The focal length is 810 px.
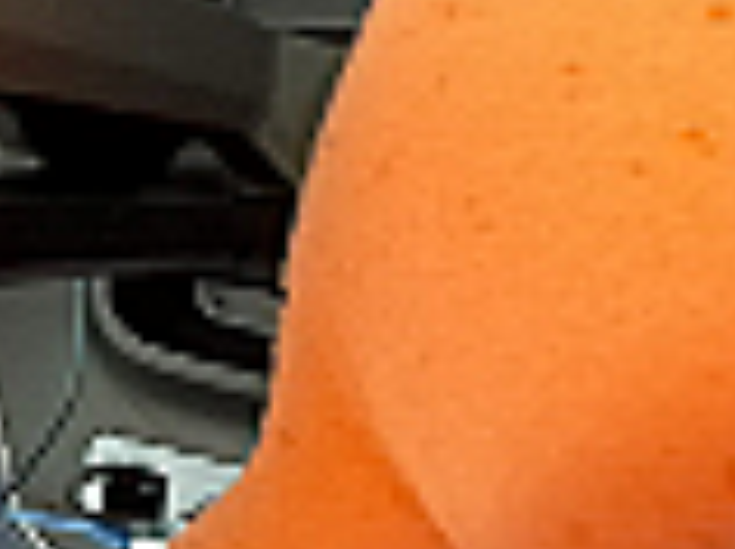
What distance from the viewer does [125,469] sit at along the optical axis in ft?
1.482

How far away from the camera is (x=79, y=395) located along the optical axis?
1.537ft

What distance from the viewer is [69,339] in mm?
473

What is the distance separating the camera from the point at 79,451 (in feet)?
1.533

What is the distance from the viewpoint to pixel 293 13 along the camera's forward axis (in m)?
0.464

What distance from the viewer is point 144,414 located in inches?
17.83

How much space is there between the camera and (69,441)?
470 mm

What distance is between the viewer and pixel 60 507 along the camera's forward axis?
46.7 centimetres
